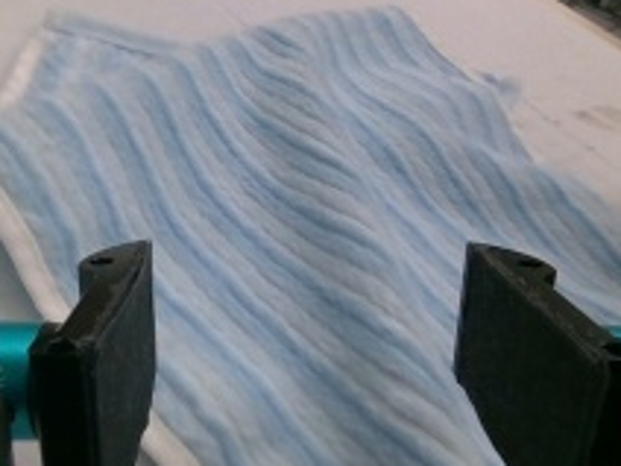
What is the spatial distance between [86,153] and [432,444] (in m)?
0.131

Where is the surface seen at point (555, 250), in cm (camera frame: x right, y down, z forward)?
(9.5, 0.7, 25.9)

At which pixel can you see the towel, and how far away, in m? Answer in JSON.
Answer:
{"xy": [329, 247], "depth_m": 0.201}

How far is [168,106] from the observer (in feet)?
0.736

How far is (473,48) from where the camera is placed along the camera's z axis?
16.05 inches

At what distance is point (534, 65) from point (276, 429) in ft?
1.125

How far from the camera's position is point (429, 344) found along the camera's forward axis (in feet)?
0.604

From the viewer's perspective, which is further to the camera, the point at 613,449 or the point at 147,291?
the point at 147,291

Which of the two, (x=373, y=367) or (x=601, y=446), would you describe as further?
(x=373, y=367)

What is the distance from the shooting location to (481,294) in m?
0.100

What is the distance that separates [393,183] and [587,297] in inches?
3.27

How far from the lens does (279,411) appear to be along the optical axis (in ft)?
0.519

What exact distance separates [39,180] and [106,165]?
0.078 ft

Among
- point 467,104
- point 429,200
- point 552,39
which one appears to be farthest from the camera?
point 552,39

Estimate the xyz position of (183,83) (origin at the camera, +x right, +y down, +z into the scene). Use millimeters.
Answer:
(-48, -56, 236)

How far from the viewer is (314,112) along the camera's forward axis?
0.802 ft

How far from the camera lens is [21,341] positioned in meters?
0.074

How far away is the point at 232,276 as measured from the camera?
18.6cm
